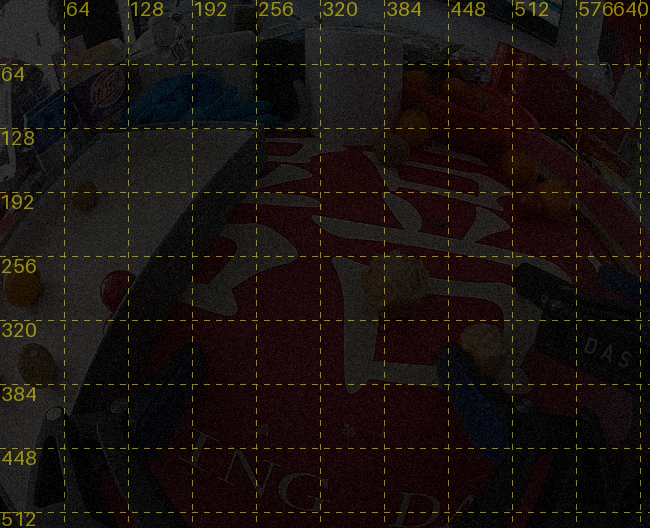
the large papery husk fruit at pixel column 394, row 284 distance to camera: 4.2 inches.
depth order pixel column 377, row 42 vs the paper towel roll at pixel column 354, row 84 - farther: The paper towel roll at pixel column 354, row 84.
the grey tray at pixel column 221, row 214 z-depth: 5.8 inches.
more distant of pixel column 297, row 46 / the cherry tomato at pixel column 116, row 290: Pixel column 297, row 46.
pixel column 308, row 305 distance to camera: 5.0 inches.
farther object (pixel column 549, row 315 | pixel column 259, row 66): Pixel column 259, row 66.
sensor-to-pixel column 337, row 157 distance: 8.0 inches.
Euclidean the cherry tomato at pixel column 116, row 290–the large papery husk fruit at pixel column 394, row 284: 5.1 inches.
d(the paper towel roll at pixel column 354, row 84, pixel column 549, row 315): 7.5 inches.
